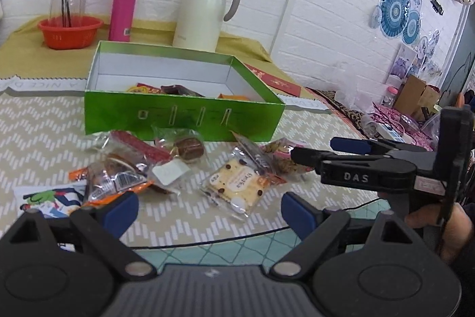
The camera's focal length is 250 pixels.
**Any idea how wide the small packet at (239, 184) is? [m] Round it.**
Just about 0.06 meters.

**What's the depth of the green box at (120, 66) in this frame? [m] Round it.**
Roughly 0.45 meters.

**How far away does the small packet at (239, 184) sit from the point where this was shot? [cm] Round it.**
28 centimeters or so.

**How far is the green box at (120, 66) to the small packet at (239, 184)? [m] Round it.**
0.32 meters

